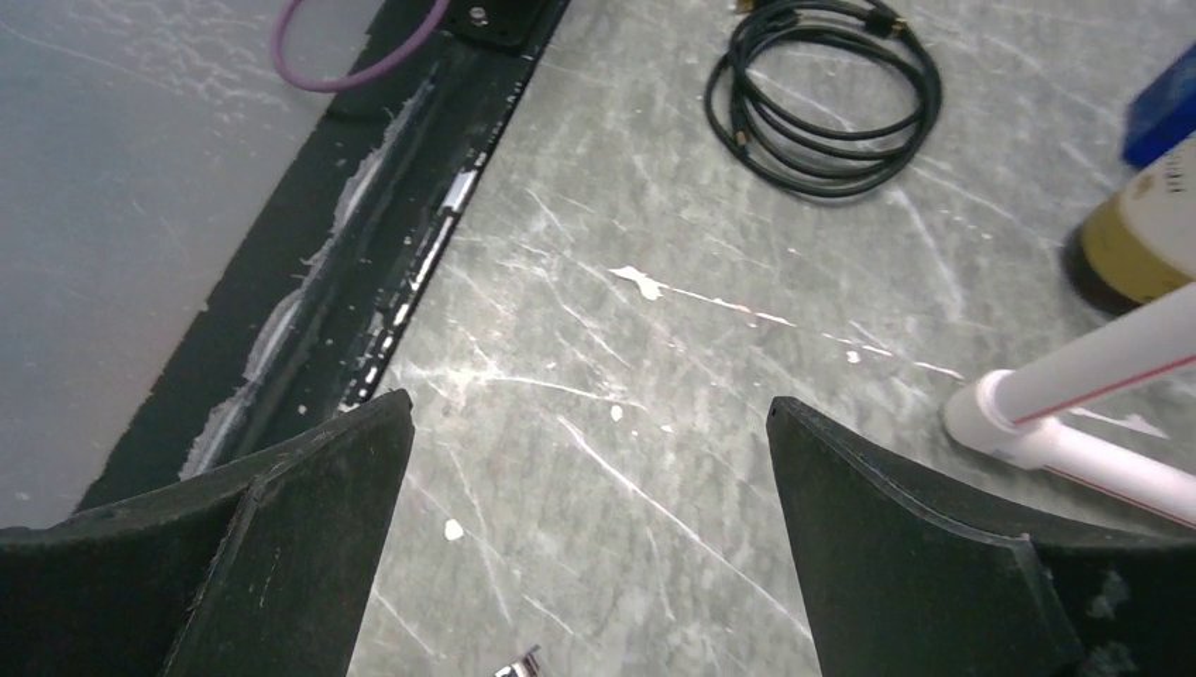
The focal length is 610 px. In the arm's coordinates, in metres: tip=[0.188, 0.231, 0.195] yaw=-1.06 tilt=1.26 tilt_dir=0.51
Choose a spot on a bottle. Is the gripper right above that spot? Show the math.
Bottle: pixel (1131, 246)
Where the gripper would land: (595, 506)
Gap right in the picture ≈ 0.290 m
Gap up in the picture ≈ 0.131 m
Picture right, in the arm's axes = (cos(yaw), sin(yaw)) = (cos(-1.06), sin(-1.06)) = (0.489, -0.872)
Picture up, in the arm's axes = (-sin(yaw), cos(yaw)) = (0.872, 0.489)
Move = gap right × picture right + gap up × picture up = 0.290 × (0.489, -0.872) + 0.131 × (0.872, 0.489) = (0.256, -0.189) m
Goal = tip + move = (0.188, 0.231) + (0.256, -0.189) = (0.444, 0.042) m
Distance to move = √(0.256² + (-0.189)²) = 0.318 m
Lined up (within 0.02 m)? 0.318 ≥ 0.02, so no
